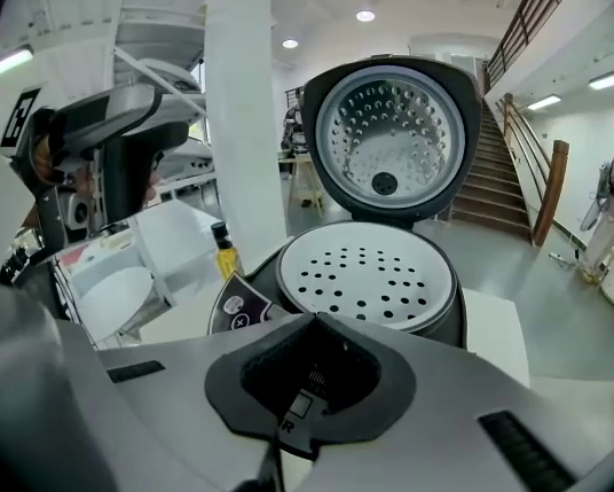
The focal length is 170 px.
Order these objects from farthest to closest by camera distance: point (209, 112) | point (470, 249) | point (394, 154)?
point (470, 249), point (209, 112), point (394, 154)

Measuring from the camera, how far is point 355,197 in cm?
32.7

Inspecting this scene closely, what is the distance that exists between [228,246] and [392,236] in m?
0.333

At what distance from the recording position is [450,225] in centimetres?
171.8

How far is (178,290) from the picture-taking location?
2.963 feet

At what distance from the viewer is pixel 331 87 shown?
0.692ft

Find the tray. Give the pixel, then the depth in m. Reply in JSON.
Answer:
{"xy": [365, 272], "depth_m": 0.265}

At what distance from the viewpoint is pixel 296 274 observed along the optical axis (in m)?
0.261

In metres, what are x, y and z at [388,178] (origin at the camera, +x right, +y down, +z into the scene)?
(0.153, -0.125, 0.287)

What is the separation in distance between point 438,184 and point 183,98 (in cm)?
100.9

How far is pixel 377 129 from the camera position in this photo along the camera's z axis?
0.244m

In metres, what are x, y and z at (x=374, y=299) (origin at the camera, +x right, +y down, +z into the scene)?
(0.088, 0.073, 0.217)

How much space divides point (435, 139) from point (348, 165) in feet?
0.531

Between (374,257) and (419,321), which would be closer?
(419,321)

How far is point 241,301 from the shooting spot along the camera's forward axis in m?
0.145

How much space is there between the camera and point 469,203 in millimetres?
1715

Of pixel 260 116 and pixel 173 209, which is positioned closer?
pixel 260 116

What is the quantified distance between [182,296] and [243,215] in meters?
0.652
